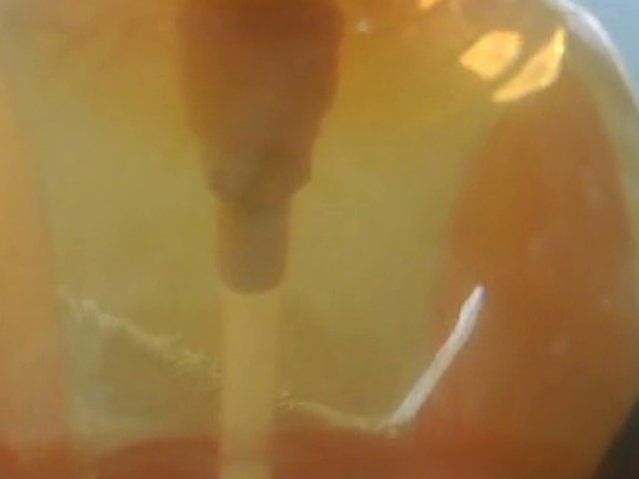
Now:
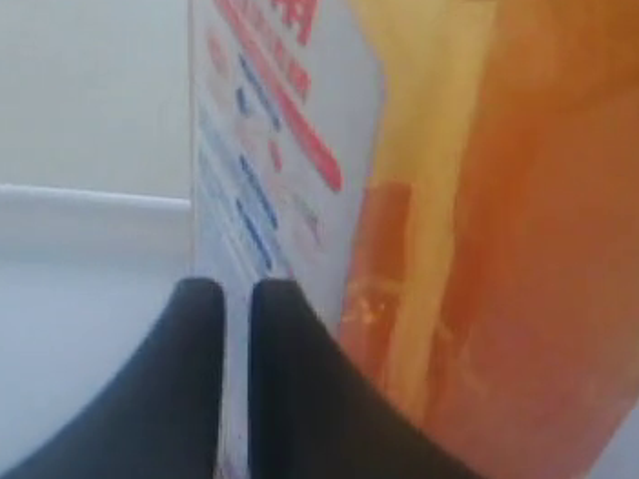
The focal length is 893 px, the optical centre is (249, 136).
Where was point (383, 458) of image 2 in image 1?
on the gripper
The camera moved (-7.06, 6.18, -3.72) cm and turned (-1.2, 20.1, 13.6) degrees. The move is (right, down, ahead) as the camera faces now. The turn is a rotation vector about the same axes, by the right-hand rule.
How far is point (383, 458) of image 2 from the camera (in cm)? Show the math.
Same point in image 1: it moves with the camera, so can't triangulate
Depth: about 8.0 cm
